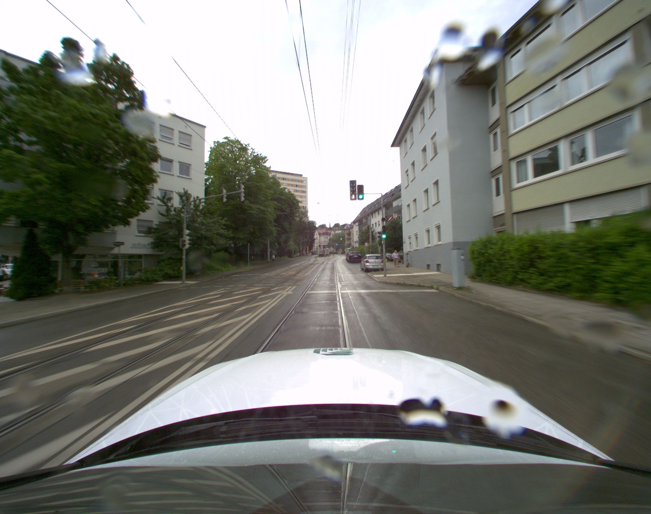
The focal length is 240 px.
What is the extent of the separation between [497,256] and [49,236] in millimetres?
24542

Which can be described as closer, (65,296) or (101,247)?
(65,296)

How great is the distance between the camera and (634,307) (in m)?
5.75

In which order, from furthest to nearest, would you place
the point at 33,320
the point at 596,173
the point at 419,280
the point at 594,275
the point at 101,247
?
the point at 101,247 → the point at 419,280 → the point at 596,173 → the point at 33,320 → the point at 594,275

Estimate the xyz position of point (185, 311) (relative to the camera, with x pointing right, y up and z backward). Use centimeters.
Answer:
(-463, -176, -781)

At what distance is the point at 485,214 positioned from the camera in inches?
584

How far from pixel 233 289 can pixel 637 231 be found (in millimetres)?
14934

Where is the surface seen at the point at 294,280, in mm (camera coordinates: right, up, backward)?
(-2285, -1629, -15855)

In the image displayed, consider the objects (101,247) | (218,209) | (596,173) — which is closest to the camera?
(596,173)

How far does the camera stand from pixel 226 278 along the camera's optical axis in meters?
20.2

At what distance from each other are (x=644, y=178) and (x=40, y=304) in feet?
82.7

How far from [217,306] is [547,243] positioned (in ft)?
36.8

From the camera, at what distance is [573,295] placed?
282 inches

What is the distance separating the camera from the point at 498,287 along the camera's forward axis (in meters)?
9.67

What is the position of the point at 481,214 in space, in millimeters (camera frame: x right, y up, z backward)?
(9223, 2455, -14824)

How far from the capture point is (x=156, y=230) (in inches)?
790

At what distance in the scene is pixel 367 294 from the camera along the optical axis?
9.71m

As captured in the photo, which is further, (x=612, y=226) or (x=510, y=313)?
(x=612, y=226)

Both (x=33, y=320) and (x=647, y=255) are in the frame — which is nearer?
(x=647, y=255)

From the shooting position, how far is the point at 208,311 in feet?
25.1

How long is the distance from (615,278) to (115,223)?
20.2 meters

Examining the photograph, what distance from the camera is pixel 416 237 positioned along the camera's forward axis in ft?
71.2

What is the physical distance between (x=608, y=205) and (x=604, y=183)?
0.83 meters
